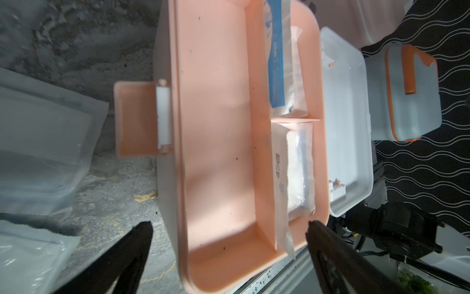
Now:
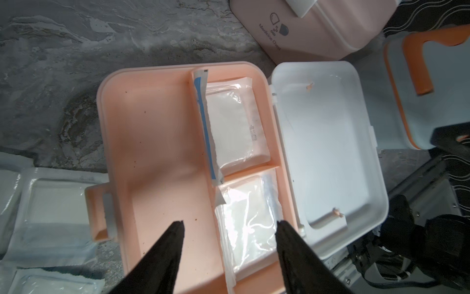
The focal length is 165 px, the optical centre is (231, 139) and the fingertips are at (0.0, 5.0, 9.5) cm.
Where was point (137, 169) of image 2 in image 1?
[186, 81]
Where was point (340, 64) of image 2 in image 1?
[357, 54]
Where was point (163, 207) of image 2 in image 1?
[207, 136]
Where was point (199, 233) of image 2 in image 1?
[238, 175]
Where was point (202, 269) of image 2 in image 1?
[237, 214]
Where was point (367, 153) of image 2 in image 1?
[362, 137]
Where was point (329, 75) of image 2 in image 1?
[347, 60]
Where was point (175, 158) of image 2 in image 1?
[224, 84]
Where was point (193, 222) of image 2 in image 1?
[233, 161]
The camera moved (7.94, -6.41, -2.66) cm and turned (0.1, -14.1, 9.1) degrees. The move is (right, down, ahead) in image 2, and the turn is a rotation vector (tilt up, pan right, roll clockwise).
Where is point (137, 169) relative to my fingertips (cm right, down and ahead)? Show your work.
In image 1: (186, 81)
Lens distortion: small
Without the rotation = (186, 81) rotated by (-0.1, 14.1, -9.1) degrees = (219, 88)
Shift in x = 219 - 137 = 82 px
Pixels from centre = 219 - 231 = -12 px
Depth = (focal length * move right - pixels from centre * move ahead) / shift = (165 * 7.94 - (-12) * (-2.66)) / 82 = (1310.1 - 31.92) / 82 = 1278.18 / 82 = 15.6 cm
Right of the camera: about -8.9 cm
Down from the camera: about 2.6 cm
From the fingertips = (right, down, depth) - fingertips = (-8.9, 2.6, 15.6) - (0.0, 5.0, 9.5) = (-8.9, -2.4, 6.1) cm
Is that point where the fingertips would close? no
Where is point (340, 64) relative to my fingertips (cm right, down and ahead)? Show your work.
In image 1: (357, 54)
Lens distortion: small
Without the rotation = (357, 54) rotated by (-0.1, 14.1, -9.1) degrees = (416, 5)
Shift in x = 416 - 340 = 76 px
Pixels from centre = 416 - 231 = 185 px
Depth = (focal length * move right - pixels from centre * move ahead) / shift = (165 * 7.94 - 185 * (-2.66)) / 76 = (1310.1 - (-492.1)) / 76 = 1802.2 / 76 = 23.7 cm
Right of the camera: about 15.8 cm
Down from the camera: about -10.2 cm
From the fingertips = (right, down, depth) - fingertips = (15.8, -10.2, 23.7) - (0.0, 5.0, 9.5) = (15.8, -15.2, 14.2) cm
Is that point where the fingertips would close? no
